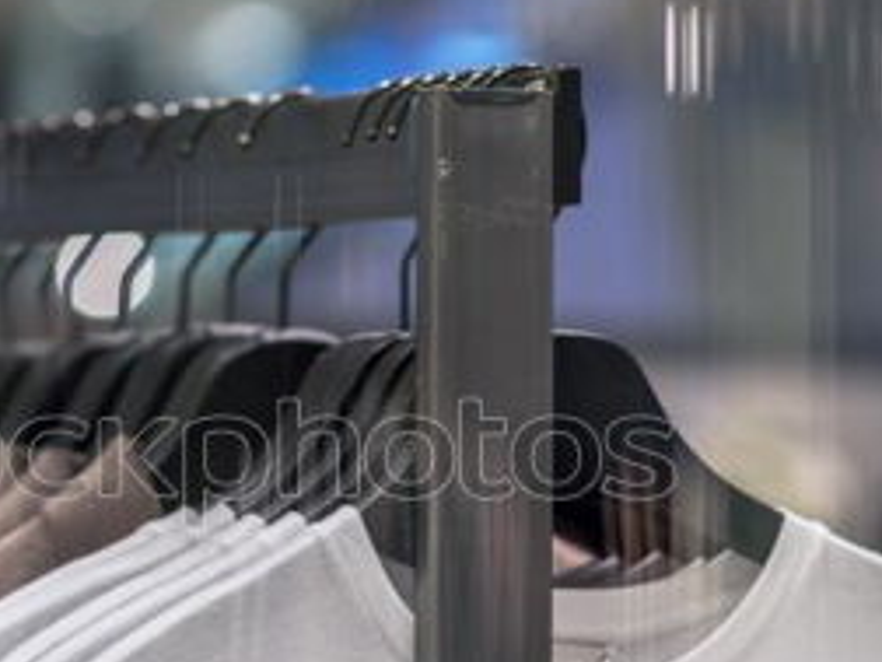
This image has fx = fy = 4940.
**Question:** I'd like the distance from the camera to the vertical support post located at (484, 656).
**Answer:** about 2.19 m

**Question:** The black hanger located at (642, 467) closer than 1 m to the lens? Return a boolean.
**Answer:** false

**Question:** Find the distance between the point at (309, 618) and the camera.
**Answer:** about 2.20 m

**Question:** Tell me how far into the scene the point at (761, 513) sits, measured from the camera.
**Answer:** about 2.31 m

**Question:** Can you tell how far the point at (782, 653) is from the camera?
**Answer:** about 2.27 m

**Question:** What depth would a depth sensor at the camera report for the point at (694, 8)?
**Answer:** about 2.43 m

